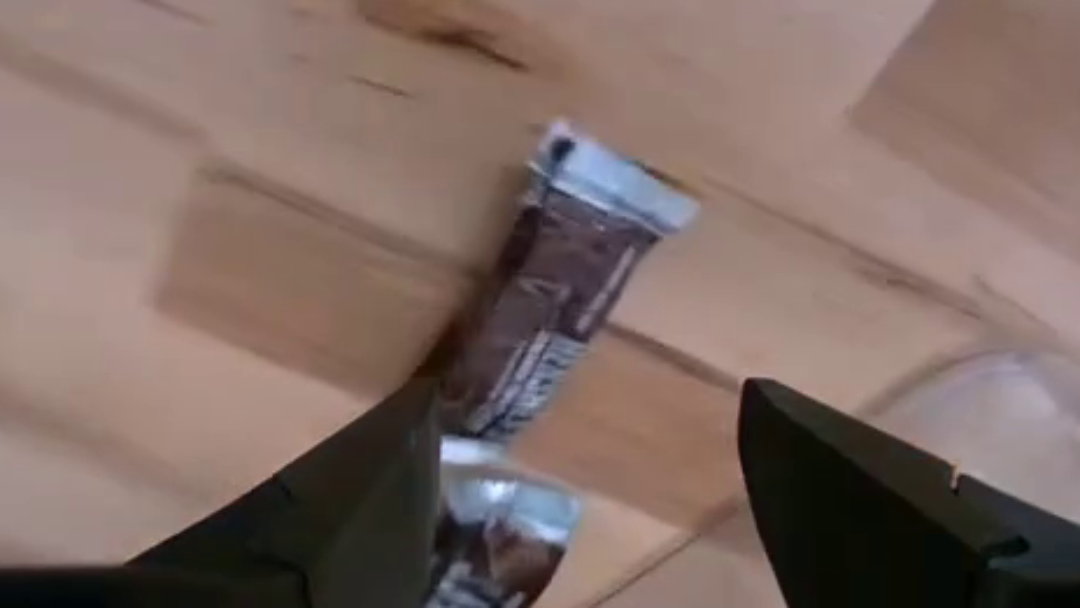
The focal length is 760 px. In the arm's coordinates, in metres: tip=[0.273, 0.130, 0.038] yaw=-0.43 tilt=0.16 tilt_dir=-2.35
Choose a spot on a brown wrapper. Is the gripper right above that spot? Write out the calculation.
Brown wrapper: pixel (599, 210)
Spot straight below the gripper: (596, 267)
Offset right in the picture ~ -0.001 m
Offset up in the picture ~ 0.011 m
Picture right, in the arm's axes = (cos(yaw), sin(yaw)) = (cos(-0.43), sin(-0.43)) = (0.909, -0.417)
Picture up, in the arm's axes = (-sin(yaw), cos(yaw)) = (0.417, 0.909)
Move = offset right * picture right + offset up * picture up = -0.001 * (0.909, -0.417) + 0.011 * (0.417, 0.909) = (0.004, 0.010) m
Goal = tip + move = (0.273, 0.130) + (0.004, 0.010) = (0.277, 0.140) m
Distance to move = sqrt(0.004**2 + 0.010**2) = 0.011 m
Lined up (within 0.02 m)? 0.011 < 0.02, so yes
